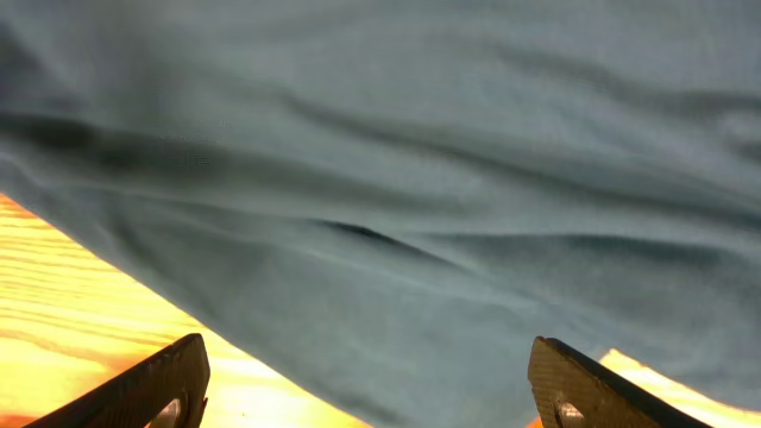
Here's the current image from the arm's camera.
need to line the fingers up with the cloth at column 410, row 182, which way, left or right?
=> Right
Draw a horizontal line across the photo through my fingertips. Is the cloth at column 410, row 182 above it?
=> Yes
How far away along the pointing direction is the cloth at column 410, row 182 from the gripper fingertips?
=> 143 mm
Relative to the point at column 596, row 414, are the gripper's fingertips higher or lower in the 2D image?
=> Higher
